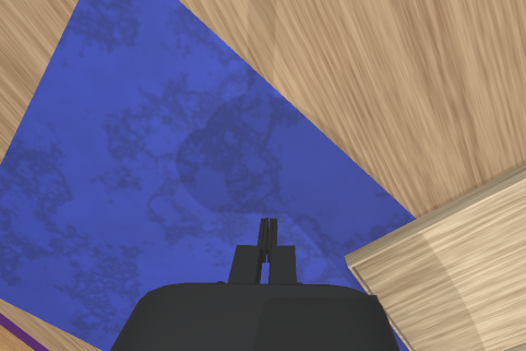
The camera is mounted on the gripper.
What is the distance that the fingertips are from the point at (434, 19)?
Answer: 17.0 centimetres
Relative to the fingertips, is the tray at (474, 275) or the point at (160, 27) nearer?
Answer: the point at (160, 27)
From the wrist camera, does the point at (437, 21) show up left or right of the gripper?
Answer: right
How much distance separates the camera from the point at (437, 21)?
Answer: 15.7 centimetres
